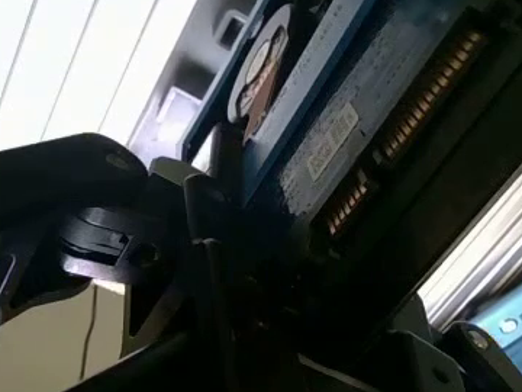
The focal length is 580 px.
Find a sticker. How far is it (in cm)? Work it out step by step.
Location: (345, 119)
Edges: (309, 172), (353, 109)
Size in pixels = √((353 − 309)² + (172 − 109)²) = 77 px
Physical size ≈ 1.5 cm
Distance from the camera = focal length × physical size / size in pixels = 580 × 1.5 / 77 = 11.3 cm
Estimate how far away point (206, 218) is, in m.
0.111
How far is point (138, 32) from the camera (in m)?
0.437
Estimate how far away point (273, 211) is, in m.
0.123
